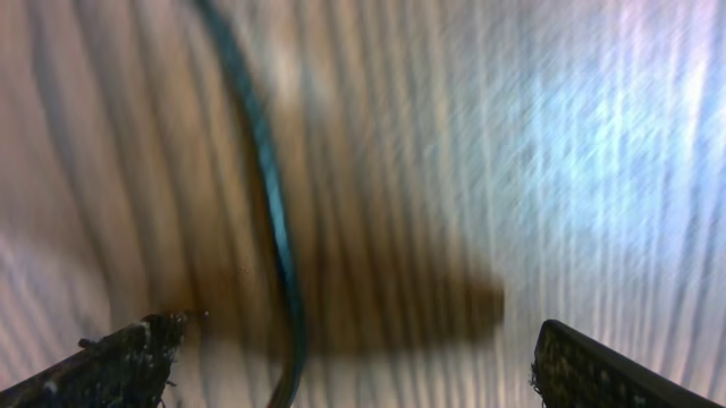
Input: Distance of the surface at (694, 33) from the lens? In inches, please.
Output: Approximately 3.3 in
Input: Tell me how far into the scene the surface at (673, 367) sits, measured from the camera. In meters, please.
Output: Approximately 0.116 m
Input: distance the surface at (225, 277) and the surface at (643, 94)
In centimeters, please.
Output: Approximately 11.4 cm
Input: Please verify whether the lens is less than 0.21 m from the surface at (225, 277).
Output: Yes
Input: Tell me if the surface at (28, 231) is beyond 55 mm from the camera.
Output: Yes
